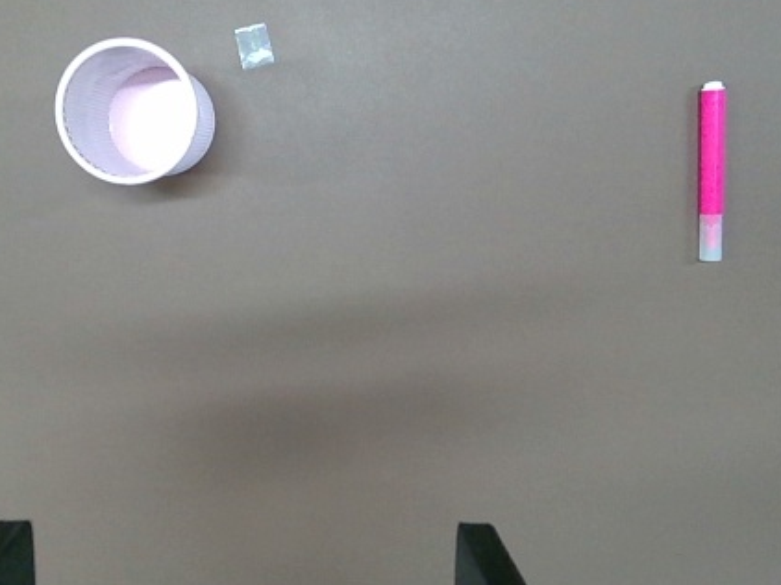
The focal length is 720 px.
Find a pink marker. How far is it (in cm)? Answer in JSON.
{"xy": [713, 99], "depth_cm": 50.8}
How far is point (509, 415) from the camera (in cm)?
56.1
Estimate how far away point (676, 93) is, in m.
0.514
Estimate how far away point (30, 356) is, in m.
0.567
